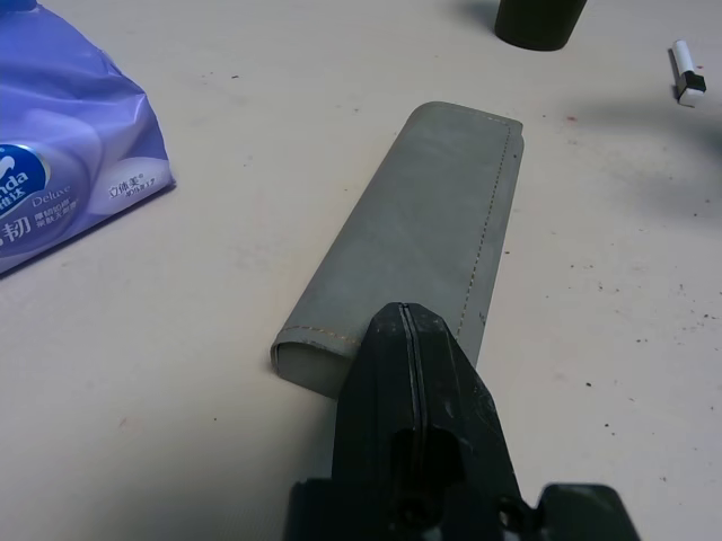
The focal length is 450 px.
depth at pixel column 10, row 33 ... 5.8 inches
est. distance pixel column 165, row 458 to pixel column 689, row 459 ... 6.0 inches
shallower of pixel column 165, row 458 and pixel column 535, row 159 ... pixel column 165, row 458
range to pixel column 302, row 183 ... 8.1 inches
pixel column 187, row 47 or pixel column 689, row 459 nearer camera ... pixel column 689, row 459
